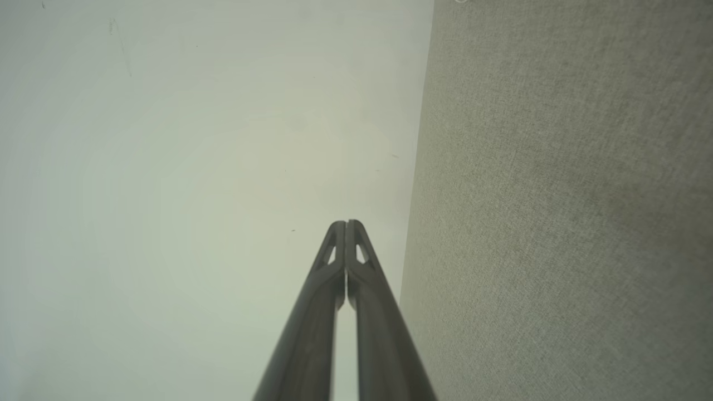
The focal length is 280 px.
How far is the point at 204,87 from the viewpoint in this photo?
0.43 m

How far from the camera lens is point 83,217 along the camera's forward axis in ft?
1.39
